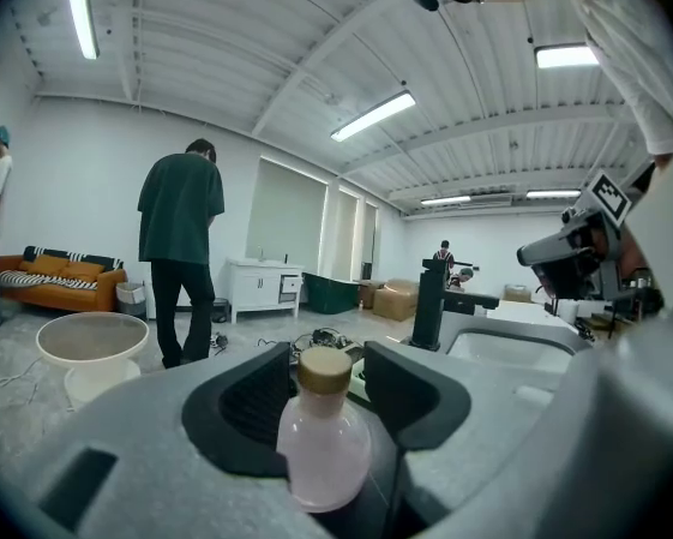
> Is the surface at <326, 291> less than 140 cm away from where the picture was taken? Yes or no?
No
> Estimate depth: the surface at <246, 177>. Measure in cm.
238.7 cm
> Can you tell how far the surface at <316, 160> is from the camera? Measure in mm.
2920 mm
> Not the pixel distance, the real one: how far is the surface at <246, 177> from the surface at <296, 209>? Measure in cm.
105.8 cm
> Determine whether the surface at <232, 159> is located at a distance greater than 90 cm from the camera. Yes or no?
Yes
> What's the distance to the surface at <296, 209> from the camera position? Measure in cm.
316.0 cm
